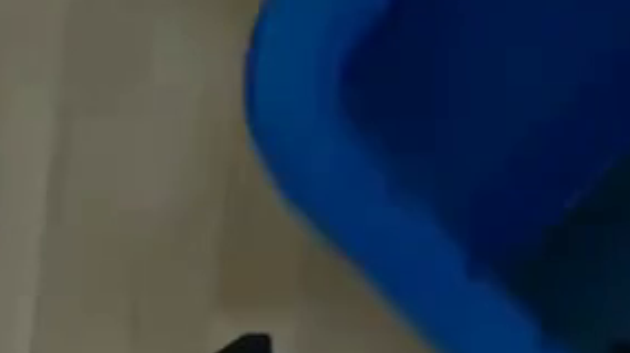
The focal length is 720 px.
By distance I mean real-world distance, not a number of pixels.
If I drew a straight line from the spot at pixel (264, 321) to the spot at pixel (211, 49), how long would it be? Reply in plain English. The actual distance between the spot at pixel (264, 321) and the spot at pixel (211, 49) is close to 14.5 cm.
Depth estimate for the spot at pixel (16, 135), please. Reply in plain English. The depth of the spot at pixel (16, 135) is 36.2 cm.
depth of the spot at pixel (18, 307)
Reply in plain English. The camera sees the spot at pixel (18, 307) at a depth of 35.6 cm.
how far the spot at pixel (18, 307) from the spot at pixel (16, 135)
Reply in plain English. The Euclidean distance from the spot at pixel (18, 307) to the spot at pixel (16, 135) measures 8.4 cm.
